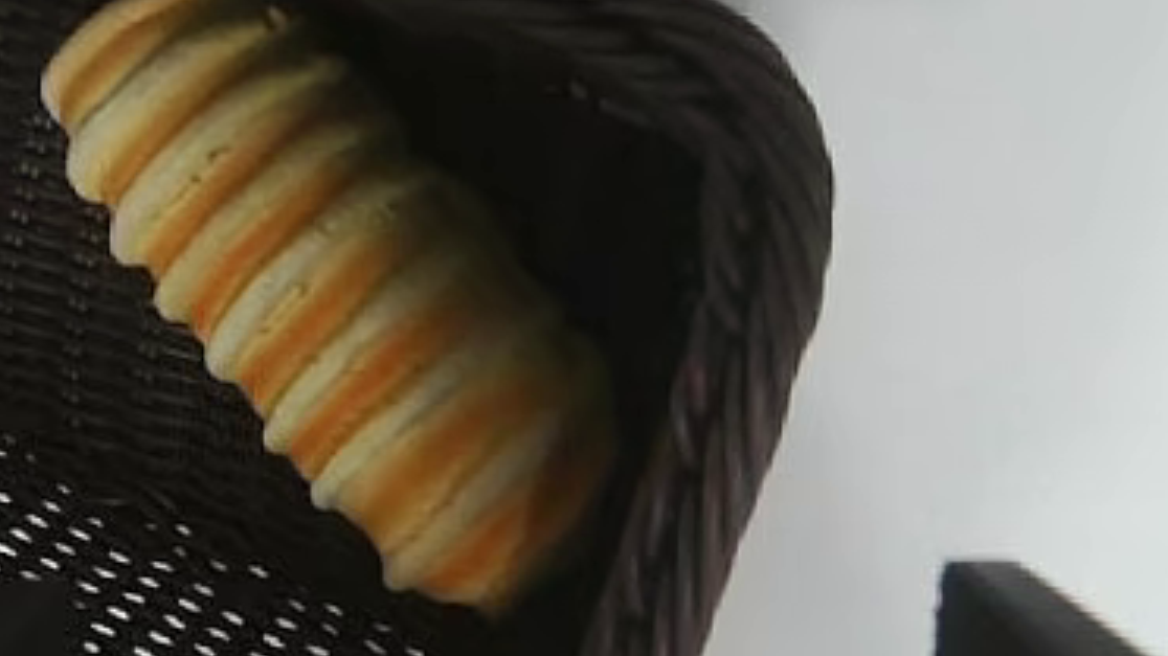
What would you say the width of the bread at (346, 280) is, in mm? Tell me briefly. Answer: The span of the bread at (346, 280) from edge to edge is 59 mm.
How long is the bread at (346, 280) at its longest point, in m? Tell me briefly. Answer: The span of the bread at (346, 280) along its longest direction is 0.136 m.
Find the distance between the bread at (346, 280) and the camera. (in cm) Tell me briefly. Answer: The camera is separated from the bread at (346, 280) by 29.6 cm.
